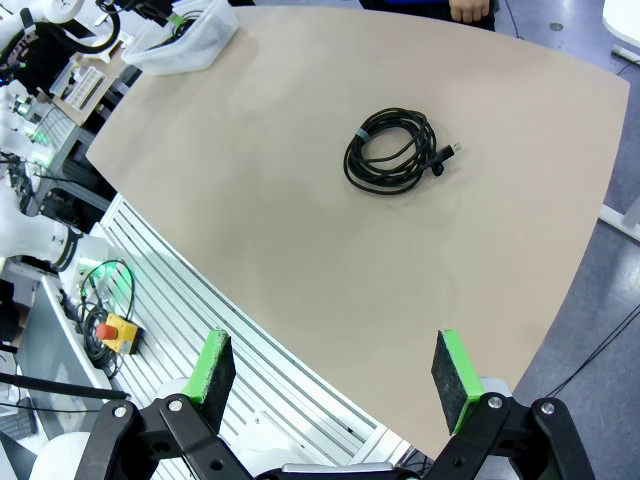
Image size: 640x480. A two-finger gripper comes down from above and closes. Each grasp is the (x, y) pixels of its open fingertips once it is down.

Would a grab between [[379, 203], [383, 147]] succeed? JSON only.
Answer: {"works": true}

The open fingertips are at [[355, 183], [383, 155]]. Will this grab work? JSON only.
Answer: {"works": true}

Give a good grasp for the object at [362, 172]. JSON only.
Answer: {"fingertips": [[398, 148], [452, 171]]}

